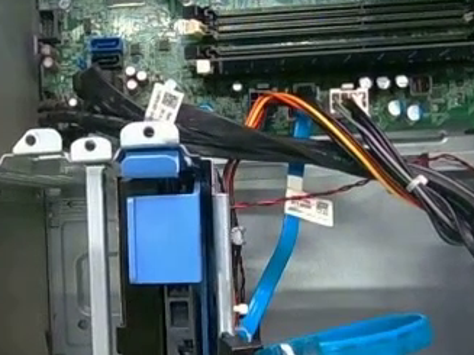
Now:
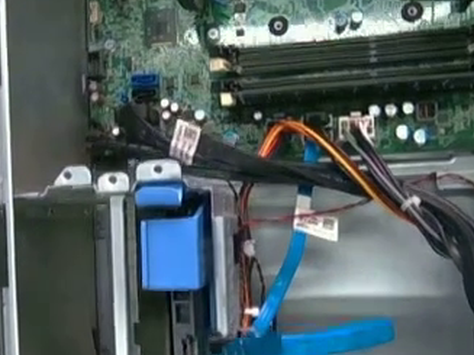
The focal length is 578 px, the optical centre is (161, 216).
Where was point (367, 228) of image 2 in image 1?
[358, 214]
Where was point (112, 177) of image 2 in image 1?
[89, 143]
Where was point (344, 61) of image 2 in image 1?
[332, 28]
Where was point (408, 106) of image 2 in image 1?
[401, 79]
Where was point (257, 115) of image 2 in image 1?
[236, 86]
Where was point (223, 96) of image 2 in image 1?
[200, 63]
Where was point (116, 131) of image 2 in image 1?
[73, 101]
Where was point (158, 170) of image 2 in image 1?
[149, 133]
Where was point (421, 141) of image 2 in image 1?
[414, 118]
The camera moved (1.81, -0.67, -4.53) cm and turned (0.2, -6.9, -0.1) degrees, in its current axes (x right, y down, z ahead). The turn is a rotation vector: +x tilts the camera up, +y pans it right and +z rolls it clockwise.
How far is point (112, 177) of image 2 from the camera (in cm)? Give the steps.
Match in image 1: (89, 143)
Lens distortion: small
With the camera's turn undone = (89, 143) rotated by (-0.2, 6.9, 0.1) degrees = (159, 146)
Shift in x = 159 − 112 = 47 px
Pixels from centre = 159 − 161 = -2 px
Depth = (focal length × move right − pixels from centre × move ahead) / shift = (578 × 1.81 − (-2) × (-4.53)) / 47 = (1046.18 − 9.06) / 47 = 1037.12 / 47 = 22.1 cm
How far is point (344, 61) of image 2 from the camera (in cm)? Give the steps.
Match in image 1: (332, 28)
Lens distortion: small
With the camera's turn undone = (332, 28) rotated by (-0.2, 6.9, 0.1) degrees = (411, 22)
Shift in x = 411 − 344 = 67 px
Pixels from centre = 411 − 161 = 250 px
Depth = (focal length × move right − pixels from centre × move ahead) / shift = (578 × 1.81 − 250 × (-4.53)) / 67 = (1046.18 − (-1132.5)) / 67 = 2178.68 / 67 = 32.5 cm
